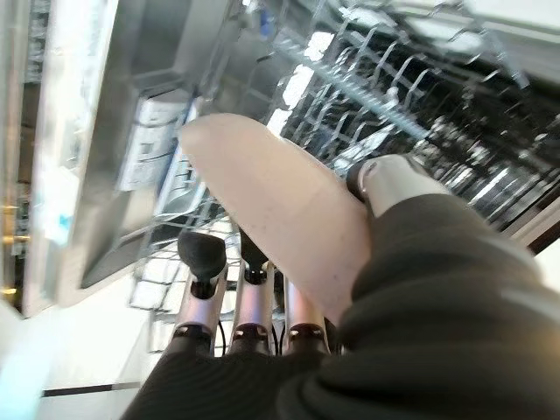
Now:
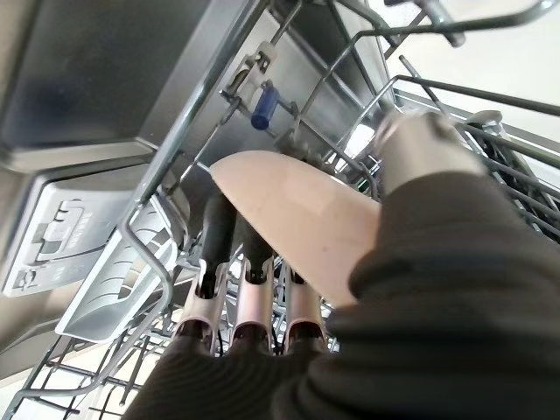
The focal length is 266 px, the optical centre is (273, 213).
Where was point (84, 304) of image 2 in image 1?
[169, 191]
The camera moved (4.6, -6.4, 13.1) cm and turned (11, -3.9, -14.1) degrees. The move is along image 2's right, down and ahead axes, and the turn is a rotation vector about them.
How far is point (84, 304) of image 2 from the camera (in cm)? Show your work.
In image 1: (169, 191)
Lens distortion: small
With the camera's turn undone = (169, 191) rotated by (-11, 3.9, 14.1) degrees = (192, 220)
Parallax in x = 192 − 84 = 108 px
Pixels from centre = 192 − 273 = -81 px
Depth = (focal length × move right − pixels from centre × move ahead) ÷ parallax = (266 × 4.6 − (-81) × 13.1) ÷ 108 = (1223.6 − (-1061.1)) ÷ 108 = 2284.7 ÷ 108 = 21.2 cm
